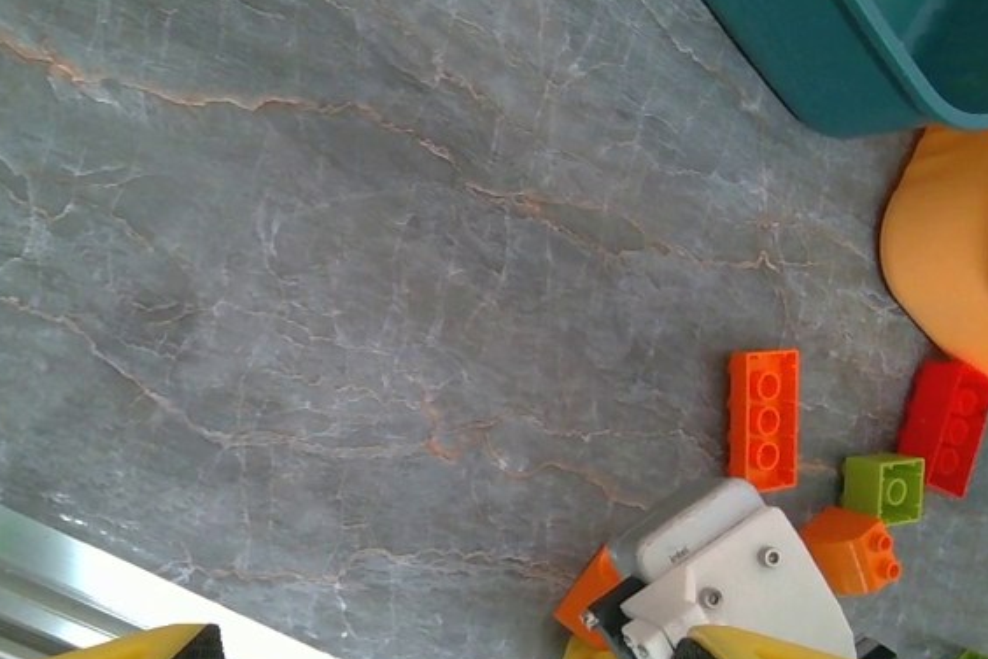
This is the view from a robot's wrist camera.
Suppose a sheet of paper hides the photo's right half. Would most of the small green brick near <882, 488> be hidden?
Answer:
yes
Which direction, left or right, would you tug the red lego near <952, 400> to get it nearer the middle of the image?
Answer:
left
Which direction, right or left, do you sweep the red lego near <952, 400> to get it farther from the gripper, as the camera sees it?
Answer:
right
